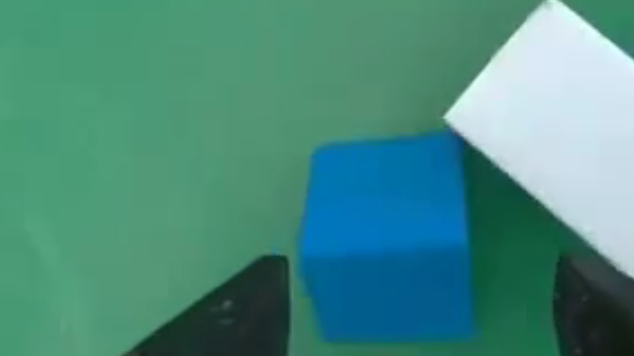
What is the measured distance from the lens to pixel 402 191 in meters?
0.129

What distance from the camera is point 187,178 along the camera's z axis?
0.520 feet

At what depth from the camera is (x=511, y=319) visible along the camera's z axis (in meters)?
0.145

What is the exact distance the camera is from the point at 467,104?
133 millimetres

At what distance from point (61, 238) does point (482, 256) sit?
9.2cm

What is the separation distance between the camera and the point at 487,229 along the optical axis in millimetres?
145

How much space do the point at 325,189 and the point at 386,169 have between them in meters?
0.012

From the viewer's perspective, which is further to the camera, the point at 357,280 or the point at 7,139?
the point at 7,139

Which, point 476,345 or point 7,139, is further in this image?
point 7,139

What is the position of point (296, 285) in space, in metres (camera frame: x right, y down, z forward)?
(-0.004, 0.023, 0.154)

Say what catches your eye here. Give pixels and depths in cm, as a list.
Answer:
- small blue cube (390, 236): 11.8 cm
- pale mint green bar (632, 193): 12.6 cm

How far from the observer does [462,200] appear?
12.4cm

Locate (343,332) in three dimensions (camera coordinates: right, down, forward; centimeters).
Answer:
(0.5, 2.7, 12.7)

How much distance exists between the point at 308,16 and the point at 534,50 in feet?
0.158

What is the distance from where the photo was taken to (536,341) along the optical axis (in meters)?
0.144

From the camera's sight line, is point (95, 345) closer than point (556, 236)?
No

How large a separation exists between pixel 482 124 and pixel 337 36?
38 mm

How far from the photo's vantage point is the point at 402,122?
14.8 centimetres
